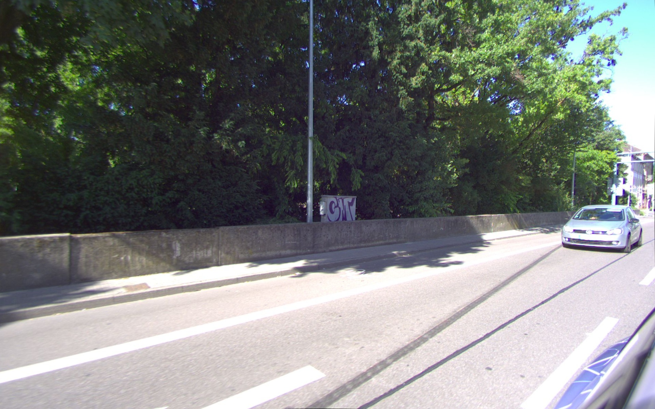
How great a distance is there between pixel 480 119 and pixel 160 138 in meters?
14.6

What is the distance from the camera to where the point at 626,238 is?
33.9 ft

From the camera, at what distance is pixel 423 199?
1277 cm

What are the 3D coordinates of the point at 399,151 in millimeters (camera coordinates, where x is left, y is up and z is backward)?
(-2661, 1642, -11813)

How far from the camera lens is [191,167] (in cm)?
815

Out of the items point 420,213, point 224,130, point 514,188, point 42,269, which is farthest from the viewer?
point 514,188

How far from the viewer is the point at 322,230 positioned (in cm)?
899

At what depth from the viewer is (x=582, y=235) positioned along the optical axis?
36.3 feet

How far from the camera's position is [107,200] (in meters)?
7.09

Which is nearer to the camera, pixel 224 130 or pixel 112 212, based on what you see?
pixel 112 212

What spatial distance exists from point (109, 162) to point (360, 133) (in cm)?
739

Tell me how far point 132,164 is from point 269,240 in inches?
140

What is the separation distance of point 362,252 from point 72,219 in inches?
262

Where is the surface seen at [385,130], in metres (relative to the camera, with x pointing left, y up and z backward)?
(-2.20, 2.40, -11.98)

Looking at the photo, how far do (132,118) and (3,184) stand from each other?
2.43m

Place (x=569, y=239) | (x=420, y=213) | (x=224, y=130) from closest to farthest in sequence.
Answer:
1. (x=224, y=130)
2. (x=569, y=239)
3. (x=420, y=213)

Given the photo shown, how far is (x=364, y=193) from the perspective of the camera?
1199cm

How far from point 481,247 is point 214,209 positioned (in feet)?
27.1

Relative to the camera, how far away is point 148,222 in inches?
306

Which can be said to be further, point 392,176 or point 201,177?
point 392,176

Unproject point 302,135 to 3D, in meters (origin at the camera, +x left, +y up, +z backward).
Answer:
(0.62, 1.84, -9.88)

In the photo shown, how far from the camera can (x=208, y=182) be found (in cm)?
844

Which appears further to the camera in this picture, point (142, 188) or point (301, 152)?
point (301, 152)
